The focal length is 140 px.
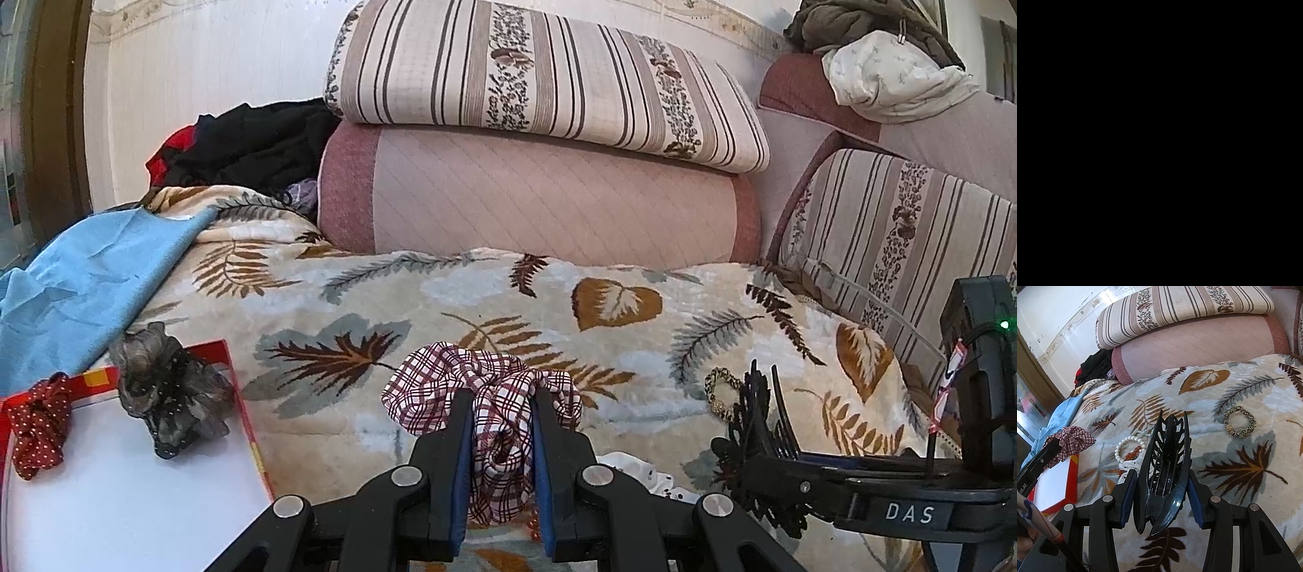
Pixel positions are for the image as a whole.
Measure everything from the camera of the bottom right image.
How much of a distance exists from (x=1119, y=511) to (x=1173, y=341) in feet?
1.717

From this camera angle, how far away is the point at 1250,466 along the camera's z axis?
0.155 meters

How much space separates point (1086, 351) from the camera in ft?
2.565

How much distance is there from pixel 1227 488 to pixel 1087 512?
16.3 centimetres

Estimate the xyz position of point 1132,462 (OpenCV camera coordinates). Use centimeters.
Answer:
(-4.4, 5.4, 21.0)

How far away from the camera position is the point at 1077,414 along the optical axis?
1.770 feet

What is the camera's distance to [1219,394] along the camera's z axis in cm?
27.6

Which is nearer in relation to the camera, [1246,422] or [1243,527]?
[1243,527]

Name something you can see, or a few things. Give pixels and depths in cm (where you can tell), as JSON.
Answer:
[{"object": "pearl bracelet", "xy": [1122, 446]}, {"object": "white patterned scrunchie", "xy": [1129, 464], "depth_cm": 21.1}, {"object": "leopard-print hair tie", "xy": [1239, 424]}]

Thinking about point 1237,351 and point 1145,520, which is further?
point 1237,351

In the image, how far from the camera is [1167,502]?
8.5cm

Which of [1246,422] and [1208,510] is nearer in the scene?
[1208,510]

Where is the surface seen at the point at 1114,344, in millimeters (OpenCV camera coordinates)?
(-193, -364, 470)

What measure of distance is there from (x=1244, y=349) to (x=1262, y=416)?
0.330 metres

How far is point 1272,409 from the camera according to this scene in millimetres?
186

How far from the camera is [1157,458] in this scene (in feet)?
0.370

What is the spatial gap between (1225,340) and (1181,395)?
0.294 meters

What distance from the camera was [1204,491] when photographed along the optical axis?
7.9 centimetres
